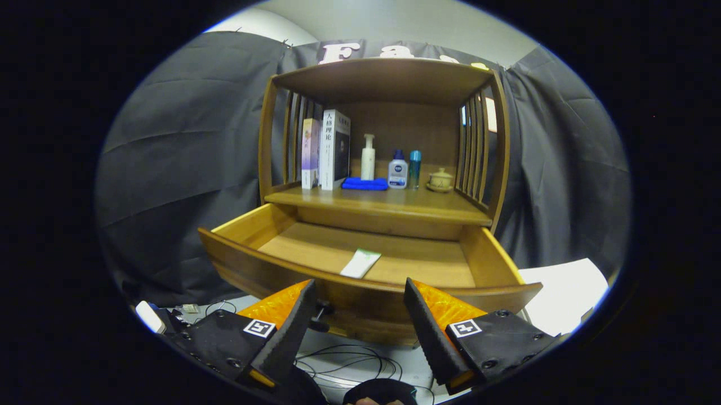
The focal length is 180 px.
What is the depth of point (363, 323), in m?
0.176
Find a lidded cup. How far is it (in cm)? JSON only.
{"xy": [439, 180], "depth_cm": 54.6}
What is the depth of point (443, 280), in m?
0.306
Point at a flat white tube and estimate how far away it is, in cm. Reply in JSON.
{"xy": [361, 262], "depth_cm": 36.3}
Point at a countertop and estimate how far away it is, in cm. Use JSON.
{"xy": [382, 202], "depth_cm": 41.0}
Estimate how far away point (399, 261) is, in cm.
37.4
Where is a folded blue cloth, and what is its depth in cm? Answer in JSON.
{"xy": [364, 184], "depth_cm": 54.5}
